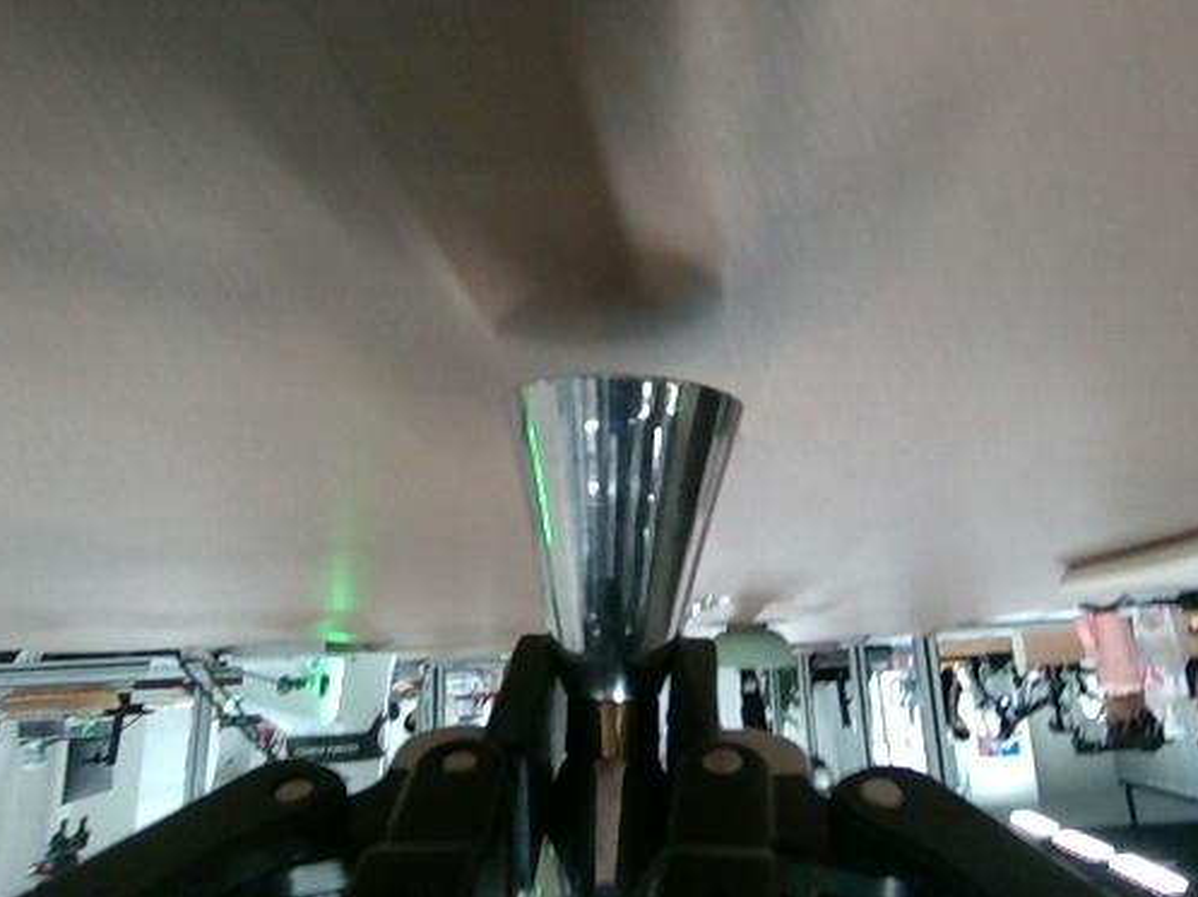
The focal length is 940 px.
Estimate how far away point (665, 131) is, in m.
0.10
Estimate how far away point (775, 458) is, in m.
0.27
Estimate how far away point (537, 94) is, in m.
0.10
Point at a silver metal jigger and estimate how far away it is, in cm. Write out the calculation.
Pixel: (624, 448)
Opposite edges: (629, 378), (629, 701)
Apparent size = 701 - 378 = 323 px
Physical size ≈ 4.9 cm
Distance from the camera = focal length × physical size / apparent size = 940 × 4.9 / 323 = 14.3 cm
